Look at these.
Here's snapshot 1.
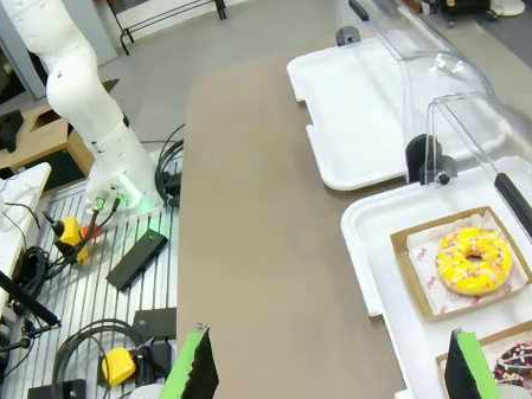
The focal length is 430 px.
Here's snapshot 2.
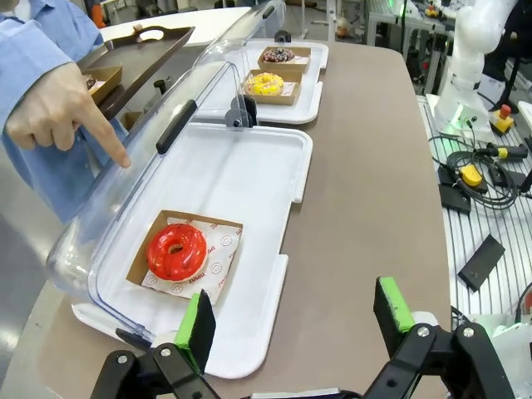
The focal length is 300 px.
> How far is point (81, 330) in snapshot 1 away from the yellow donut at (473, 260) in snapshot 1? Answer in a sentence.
The yellow donut at (473, 260) in snapshot 1 lies at a distance from point (81, 330) in snapshot 1 of about 70.0 cm.
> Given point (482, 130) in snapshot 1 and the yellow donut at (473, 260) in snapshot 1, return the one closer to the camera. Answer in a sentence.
Between point (482, 130) in snapshot 1 and the yellow donut at (473, 260) in snapshot 1, the one more in the foreground is point (482, 130) in snapshot 1.
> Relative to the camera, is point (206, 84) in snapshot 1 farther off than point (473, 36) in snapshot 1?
No.
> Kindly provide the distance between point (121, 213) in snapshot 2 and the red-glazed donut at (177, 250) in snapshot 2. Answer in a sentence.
The real-world distance between point (121, 213) in snapshot 2 and the red-glazed donut at (177, 250) in snapshot 2 is approximately 17.4 cm.
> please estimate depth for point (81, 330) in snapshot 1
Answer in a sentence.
Along the camera's viewing axis, point (81, 330) in snapshot 1 is 75.9 cm out.
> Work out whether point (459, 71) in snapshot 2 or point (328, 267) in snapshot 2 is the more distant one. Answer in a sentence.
Of point (459, 71) in snapshot 2 and point (328, 267) in snapshot 2, the one with the larger depth is point (459, 71) in snapshot 2.
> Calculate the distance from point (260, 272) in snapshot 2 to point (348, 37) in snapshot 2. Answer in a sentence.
In the real scene, point (260, 272) in snapshot 2 and point (348, 37) in snapshot 2 are separated by 253.2 cm, point to point.
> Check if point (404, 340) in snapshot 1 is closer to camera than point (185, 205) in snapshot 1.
Yes.
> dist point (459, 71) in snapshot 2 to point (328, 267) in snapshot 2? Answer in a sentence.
The distance separating point (459, 71) in snapshot 2 and point (328, 267) in snapshot 2 is roughly 73.9 cm.
